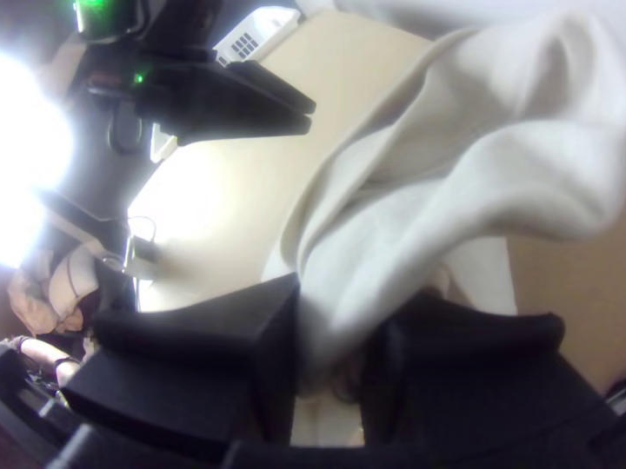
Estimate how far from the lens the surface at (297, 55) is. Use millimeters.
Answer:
~546 mm
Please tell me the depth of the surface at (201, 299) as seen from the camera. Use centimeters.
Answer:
~45.2 cm
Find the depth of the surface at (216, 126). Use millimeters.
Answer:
~183 mm
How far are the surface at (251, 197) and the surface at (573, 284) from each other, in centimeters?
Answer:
~44.5 cm
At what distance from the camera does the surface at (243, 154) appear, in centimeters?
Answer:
~51.5 cm
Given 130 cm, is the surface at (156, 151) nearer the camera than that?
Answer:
yes
